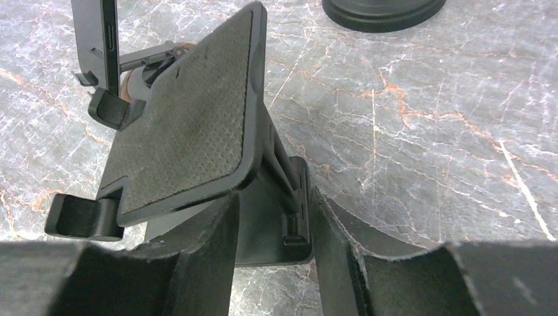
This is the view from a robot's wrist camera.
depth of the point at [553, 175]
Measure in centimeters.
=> 16.4
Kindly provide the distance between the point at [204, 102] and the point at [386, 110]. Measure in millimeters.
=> 158
